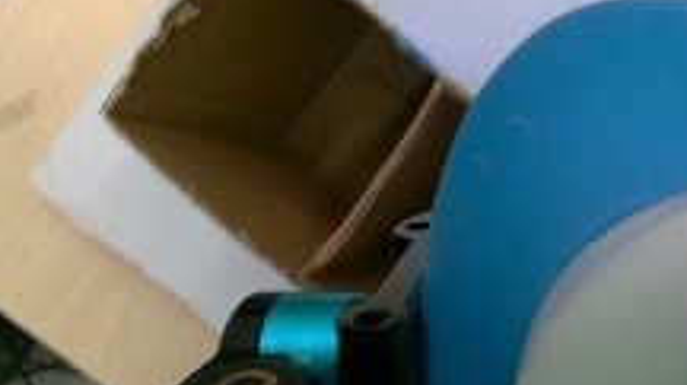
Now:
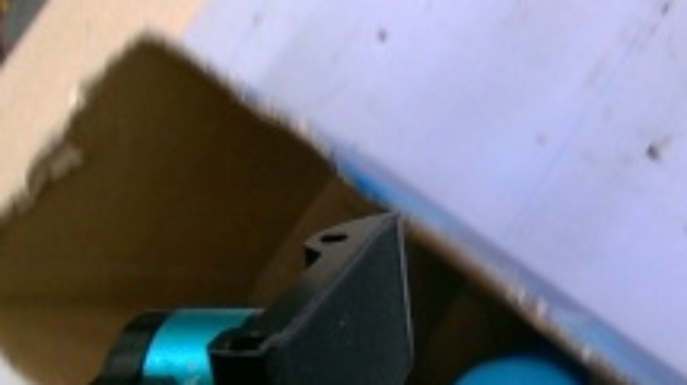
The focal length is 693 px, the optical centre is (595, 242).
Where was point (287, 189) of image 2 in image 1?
[324, 51]
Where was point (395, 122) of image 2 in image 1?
[415, 1]
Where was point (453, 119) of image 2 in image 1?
[465, 3]
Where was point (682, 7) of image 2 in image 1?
out of view
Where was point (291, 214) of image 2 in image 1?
[324, 73]
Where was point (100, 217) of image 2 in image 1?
[198, 60]
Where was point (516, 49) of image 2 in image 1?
out of view
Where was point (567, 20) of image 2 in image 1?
out of view
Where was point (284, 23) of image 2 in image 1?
out of view
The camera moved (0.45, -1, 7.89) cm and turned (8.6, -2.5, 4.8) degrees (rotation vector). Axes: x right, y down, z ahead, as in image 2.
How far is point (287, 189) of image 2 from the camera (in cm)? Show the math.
Same point in image 1: (324, 51)
Lens distortion: small
Corrected for the turn = (324, 51) rotated by (-8.6, 2.5, -4.8) degrees = (355, 182)
Shift in x = 355 - 287 = 68 px
Pixels from centre = 355 - 595 = -240 px
Depth = (focal length · move right - pixels from centre · move ahead) / shift = (693 · 0.45 - (-240) · 7.89) / 68 = (311.85 - (-1893.6)) / 68 = 2205.45 / 68 = 32.4 cm
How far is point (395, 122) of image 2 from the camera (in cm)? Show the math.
Same point in image 1: (415, 1)
Lens distortion: small
Corrected for the turn = (415, 1) rotated by (-8.6, 2.5, -4.8) degrees = (439, 128)
Shift in x = 439 - 395 = 44 px
Pixels from centre = 439 - 595 = -156 px
Depth = (focal length · move right - pixels from centre · move ahead) / shift = (693 · 0.45 - (-156) · 7.89) / 44 = (311.85 - (-1230.84)) / 44 = 1542.69 / 44 = 35.1 cm
